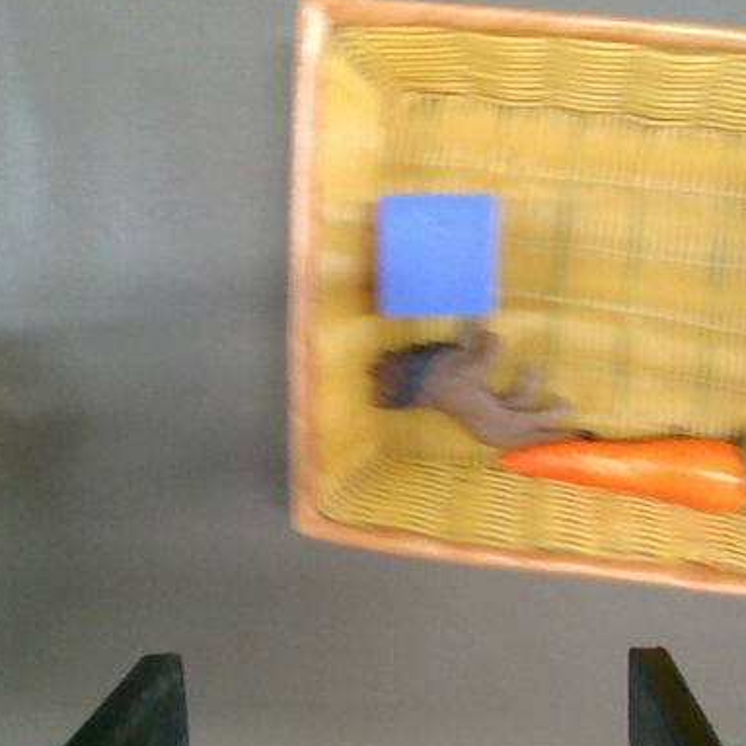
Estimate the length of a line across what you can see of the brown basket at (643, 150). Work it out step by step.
Physical span ~ 28.6 cm
Edge pixels: (653, 581), (700, 28)
Span in pixels = sqrt((700 - 653)**2 + (581 - 28)**2) = 555 px
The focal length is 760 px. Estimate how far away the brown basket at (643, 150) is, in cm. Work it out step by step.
Depth = focal length * physical span / span in pixels = 760 * 28.6 / 555 = 39.2 cm
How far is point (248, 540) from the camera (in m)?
0.492
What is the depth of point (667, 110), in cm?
41.4
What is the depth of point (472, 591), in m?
0.490
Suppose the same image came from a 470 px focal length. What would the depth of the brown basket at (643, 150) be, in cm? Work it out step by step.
Depth = focal length * physical span / span in pixels = 470 * 28.6 / 555 = 24.2 cm
